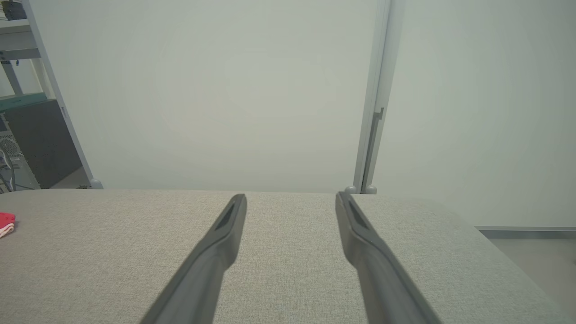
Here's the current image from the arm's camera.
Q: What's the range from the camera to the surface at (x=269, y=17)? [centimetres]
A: 55.8
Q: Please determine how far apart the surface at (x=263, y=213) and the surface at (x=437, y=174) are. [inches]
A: 26.0
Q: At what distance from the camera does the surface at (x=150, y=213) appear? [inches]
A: 14.8
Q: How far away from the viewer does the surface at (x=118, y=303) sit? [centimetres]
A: 22.6
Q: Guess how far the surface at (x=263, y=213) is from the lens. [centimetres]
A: 38.1
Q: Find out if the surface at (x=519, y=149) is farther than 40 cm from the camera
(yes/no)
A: Yes.
